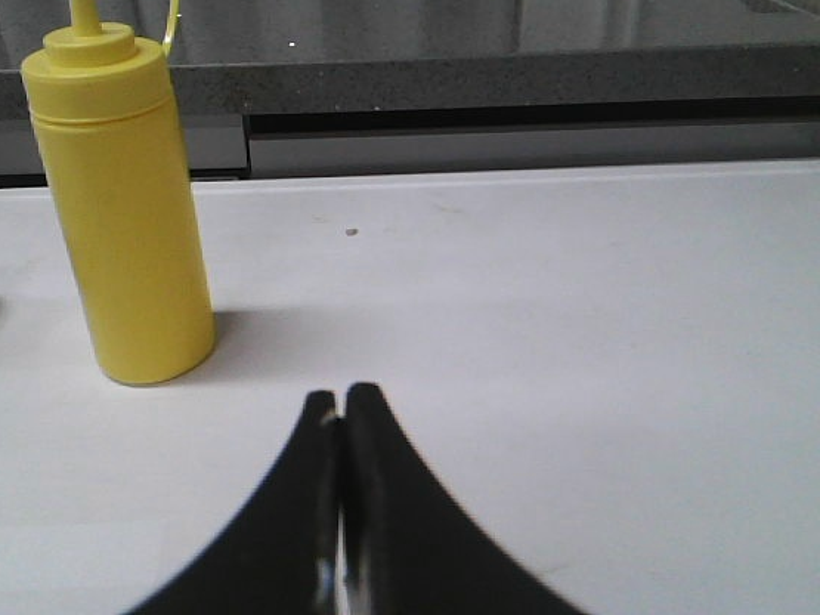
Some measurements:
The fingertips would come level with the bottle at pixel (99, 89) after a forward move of 20.2cm.
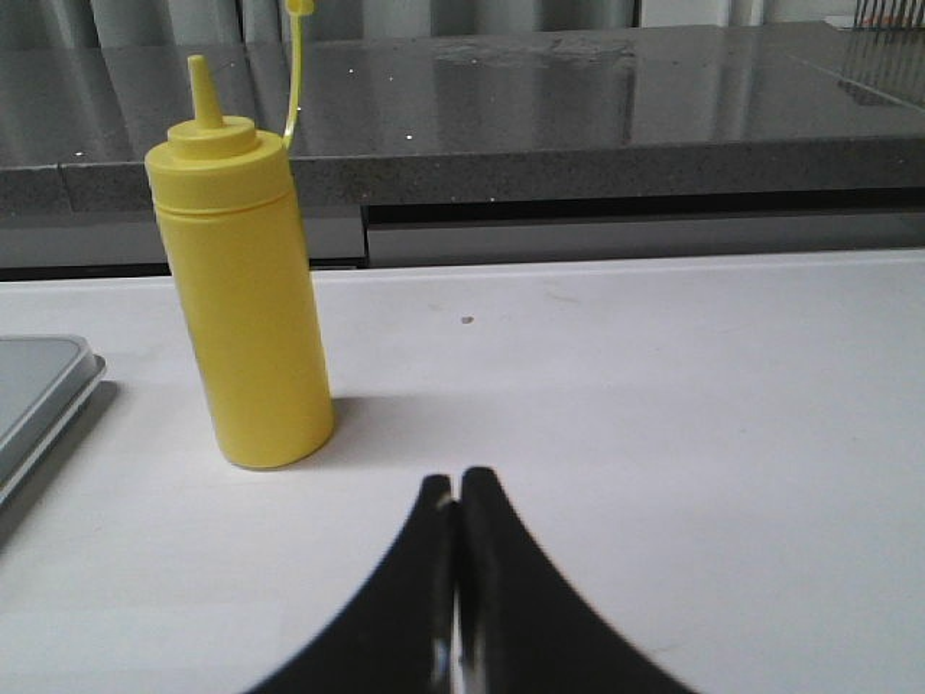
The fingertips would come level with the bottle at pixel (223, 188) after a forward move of 20.3cm.
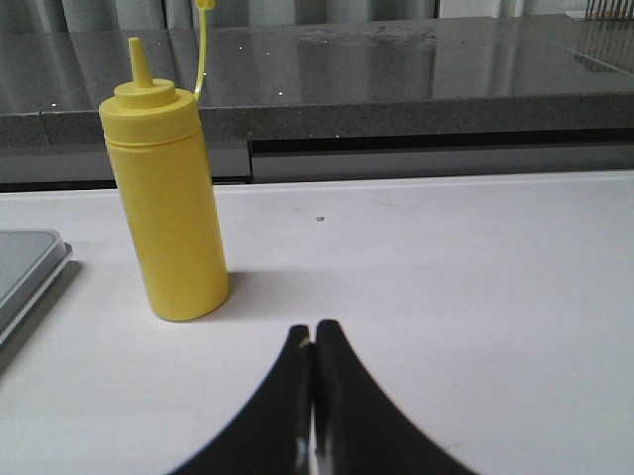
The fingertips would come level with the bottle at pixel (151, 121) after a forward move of 20.2cm.
